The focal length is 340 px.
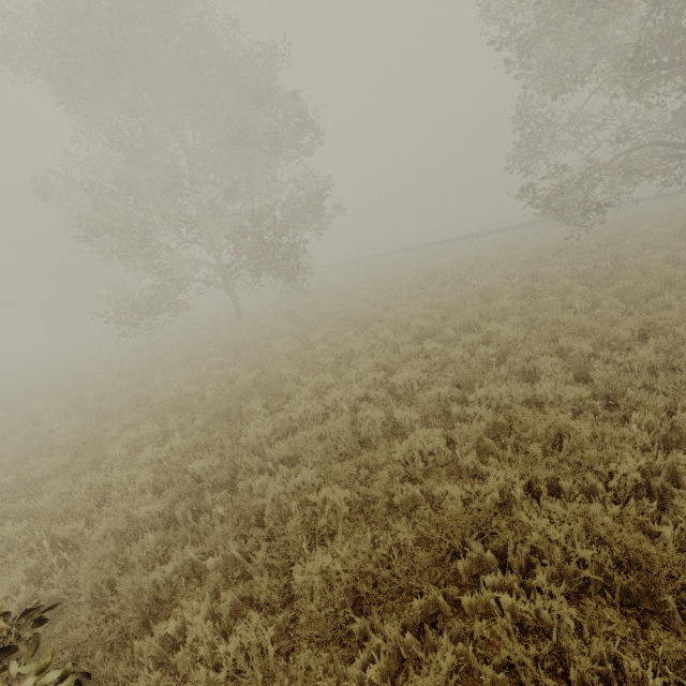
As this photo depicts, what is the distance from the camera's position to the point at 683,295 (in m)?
8.48

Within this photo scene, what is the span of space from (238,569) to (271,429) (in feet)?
8.66

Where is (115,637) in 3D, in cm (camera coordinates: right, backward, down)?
(-265, -399, 342)

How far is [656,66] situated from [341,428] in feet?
49.5

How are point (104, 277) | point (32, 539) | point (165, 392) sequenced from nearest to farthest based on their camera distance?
point (32, 539), point (165, 392), point (104, 277)

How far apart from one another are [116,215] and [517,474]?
54.8 ft

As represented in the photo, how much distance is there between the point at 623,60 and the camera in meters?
11.8

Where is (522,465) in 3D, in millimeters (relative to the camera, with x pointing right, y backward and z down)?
(2341, -4473, 1600)

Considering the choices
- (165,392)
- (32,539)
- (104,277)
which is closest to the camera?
(32,539)

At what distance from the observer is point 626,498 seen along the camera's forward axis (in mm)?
4086

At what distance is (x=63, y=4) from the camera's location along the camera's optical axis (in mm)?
13617

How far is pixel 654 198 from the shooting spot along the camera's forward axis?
82.3 feet

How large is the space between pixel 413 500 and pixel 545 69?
17.4 m

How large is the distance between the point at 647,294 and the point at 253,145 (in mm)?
17433

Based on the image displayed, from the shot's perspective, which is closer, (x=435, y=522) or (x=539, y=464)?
(x=435, y=522)

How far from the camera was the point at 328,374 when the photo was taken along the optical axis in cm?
847

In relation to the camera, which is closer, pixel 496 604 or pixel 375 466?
pixel 496 604

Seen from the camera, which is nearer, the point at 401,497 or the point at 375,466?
the point at 401,497

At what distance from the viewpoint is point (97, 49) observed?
12953 mm

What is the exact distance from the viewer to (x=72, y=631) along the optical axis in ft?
12.0

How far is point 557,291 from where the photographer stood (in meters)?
11.5

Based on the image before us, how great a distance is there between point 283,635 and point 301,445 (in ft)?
9.47

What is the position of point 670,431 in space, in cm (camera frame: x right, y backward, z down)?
(477, -499, 129)
